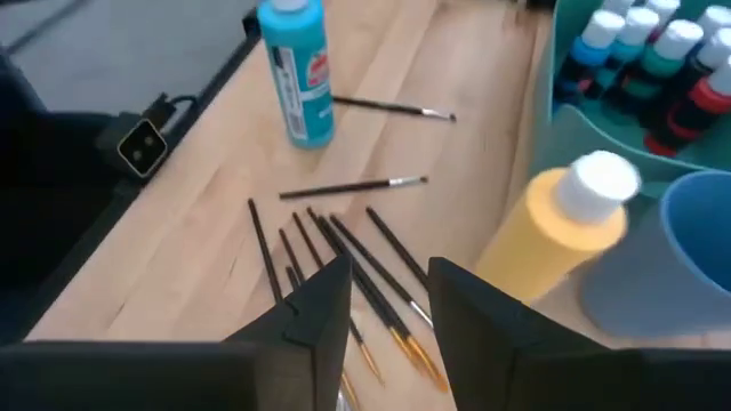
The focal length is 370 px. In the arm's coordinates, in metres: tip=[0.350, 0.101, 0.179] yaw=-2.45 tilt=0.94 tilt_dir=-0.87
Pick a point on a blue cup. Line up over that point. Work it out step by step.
Blue cup: at (656, 290)
Where the gripper would land: (379, 378)
Gap right in the picture ~ 0.159 m
Gap up in the picture ~ 0.033 m
Picture right, in the arm's axes = (cos(yaw), sin(yaw)) = (cos(-2.45), sin(-2.45)) = (-0.770, -0.638)
Picture up, in the arm's axes = (-sin(yaw), cos(yaw)) = (0.638, -0.770)
Move = gap right * picture right + gap up * picture up = 0.159 * (-0.770, -0.638) + 0.033 * (0.638, -0.770) = (-0.101, -0.127) m
New position = tip + move = (0.350, 0.101) + (-0.101, -0.127) = (0.249, -0.026) m
Length of the move = sqrt((-0.101)**2 + (-0.127)**2) = 0.162 m
Lined up to begin with (within 0.02 m)? 0.162 >= 0.02, so no
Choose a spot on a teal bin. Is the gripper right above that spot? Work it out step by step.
Teal bin: at (577, 131)
Where the gripper would land: (379, 378)
Gap right in the picture ~ 0.134 m
Gap up in the picture ~ 0.137 m
Picture right, in the arm's axes = (cos(yaw), sin(yaw)) = (cos(-2.45), sin(-2.45)) = (-0.770, -0.638)
Picture up, in the arm's axes = (-sin(yaw), cos(yaw)) = (0.638, -0.770)
Move = gap right * picture right + gap up * picture up = 0.134 * (-0.770, -0.638) + 0.137 * (0.638, -0.770) = (-0.016, -0.191) m
New position = tip + move = (0.350, 0.101) + (-0.016, -0.191) = (0.334, -0.090) m
Length of the move = sqrt((-0.016)**2 + (-0.191)**2) = 0.192 m
Lined up (within 0.02 m)? 0.192 >= 0.02, so no
